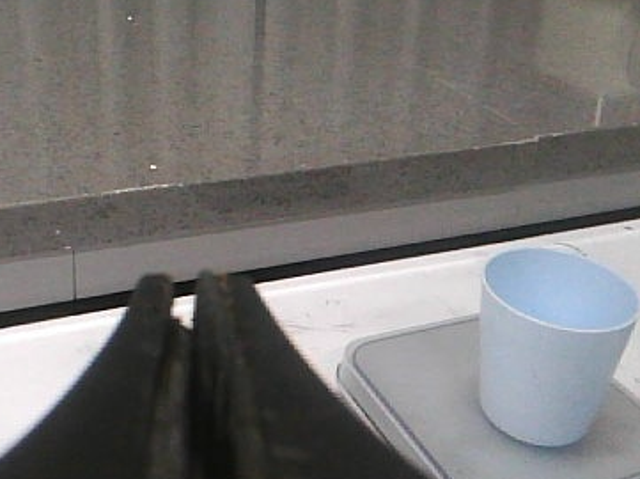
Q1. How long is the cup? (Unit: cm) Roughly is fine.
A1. 10 cm.

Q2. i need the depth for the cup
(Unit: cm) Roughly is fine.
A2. 47 cm.

